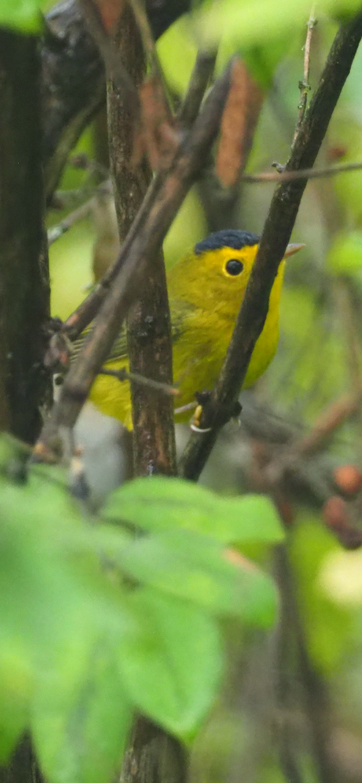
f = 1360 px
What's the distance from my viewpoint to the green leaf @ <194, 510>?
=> ~0.368 m
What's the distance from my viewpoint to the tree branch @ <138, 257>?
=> ~0.409 m
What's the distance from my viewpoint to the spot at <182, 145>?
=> ~0.401 m
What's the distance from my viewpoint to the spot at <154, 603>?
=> ~0.349 m
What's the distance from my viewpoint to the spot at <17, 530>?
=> ~0.339 m
